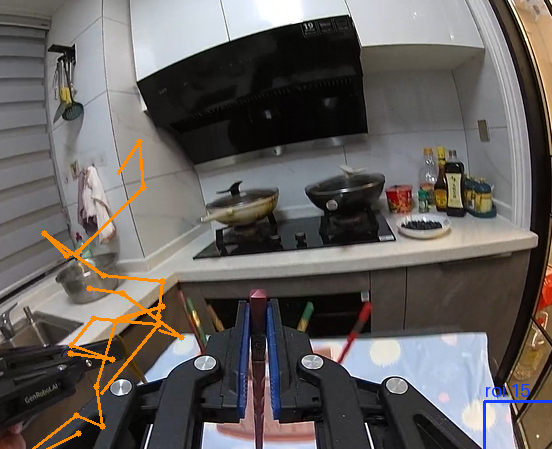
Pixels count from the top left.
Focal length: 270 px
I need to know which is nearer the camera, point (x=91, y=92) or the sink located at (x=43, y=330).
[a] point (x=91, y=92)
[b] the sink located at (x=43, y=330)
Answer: [b]
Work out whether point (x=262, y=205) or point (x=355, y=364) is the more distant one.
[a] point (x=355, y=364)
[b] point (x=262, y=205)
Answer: [b]
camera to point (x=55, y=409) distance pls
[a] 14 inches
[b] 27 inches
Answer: [a]
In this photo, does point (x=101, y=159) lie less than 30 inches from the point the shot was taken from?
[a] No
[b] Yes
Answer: [a]
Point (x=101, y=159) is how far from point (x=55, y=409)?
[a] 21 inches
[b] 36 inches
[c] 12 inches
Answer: [b]
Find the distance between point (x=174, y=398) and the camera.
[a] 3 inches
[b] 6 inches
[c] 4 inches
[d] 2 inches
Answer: [d]
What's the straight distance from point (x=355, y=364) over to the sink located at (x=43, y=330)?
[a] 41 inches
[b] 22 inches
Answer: [a]
